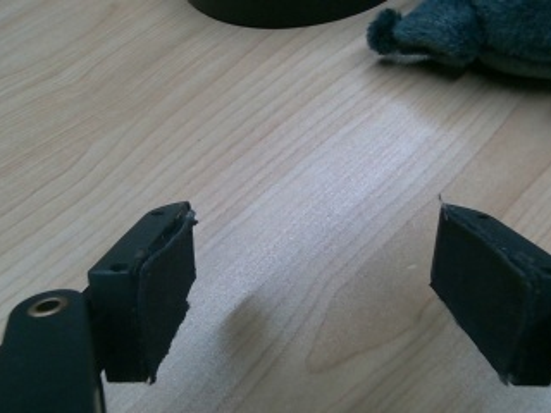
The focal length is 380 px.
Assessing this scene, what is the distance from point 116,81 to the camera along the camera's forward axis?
0.187 metres

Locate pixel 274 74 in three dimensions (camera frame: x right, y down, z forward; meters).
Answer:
(0.000, -0.060, 0.171)

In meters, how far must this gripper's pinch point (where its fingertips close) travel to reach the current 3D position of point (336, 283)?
0.020

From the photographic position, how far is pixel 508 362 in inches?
2.77

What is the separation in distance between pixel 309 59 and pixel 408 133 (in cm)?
6.1

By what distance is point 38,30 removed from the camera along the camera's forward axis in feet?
0.733

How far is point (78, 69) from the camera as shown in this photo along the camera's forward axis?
0.197m

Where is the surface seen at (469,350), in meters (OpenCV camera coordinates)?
(0.054, 0.040, 0.103)

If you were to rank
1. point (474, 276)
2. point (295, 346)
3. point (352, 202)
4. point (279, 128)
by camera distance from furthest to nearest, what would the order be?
point (279, 128), point (352, 202), point (295, 346), point (474, 276)

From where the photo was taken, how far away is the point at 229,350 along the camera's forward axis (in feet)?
0.373

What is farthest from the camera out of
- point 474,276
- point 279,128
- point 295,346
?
point 279,128

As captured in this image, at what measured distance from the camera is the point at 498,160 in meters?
0.131

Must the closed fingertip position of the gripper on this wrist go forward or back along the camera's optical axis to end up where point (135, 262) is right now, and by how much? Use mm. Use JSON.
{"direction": "back", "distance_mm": 43}

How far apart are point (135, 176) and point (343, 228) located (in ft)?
0.286

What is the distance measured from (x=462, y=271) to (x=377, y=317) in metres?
0.036

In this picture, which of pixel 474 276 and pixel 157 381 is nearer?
pixel 474 276

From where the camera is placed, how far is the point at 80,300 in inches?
2.62

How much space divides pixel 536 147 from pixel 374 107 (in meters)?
0.060

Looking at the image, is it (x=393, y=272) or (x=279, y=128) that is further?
(x=279, y=128)

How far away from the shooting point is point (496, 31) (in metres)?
0.125

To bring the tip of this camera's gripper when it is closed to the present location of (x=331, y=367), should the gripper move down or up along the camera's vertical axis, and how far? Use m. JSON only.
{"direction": "down", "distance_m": 0.039}

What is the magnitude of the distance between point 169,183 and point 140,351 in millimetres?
88

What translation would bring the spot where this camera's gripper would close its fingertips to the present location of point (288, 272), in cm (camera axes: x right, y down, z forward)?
(-0.6, 1.4, 0.9)

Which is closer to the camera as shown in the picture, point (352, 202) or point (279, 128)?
point (352, 202)

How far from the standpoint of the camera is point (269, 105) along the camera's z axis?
0.162 meters

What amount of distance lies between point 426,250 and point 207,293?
0.072 metres

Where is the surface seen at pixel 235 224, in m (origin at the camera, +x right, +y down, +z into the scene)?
(-0.015, 0.007, 0.135)
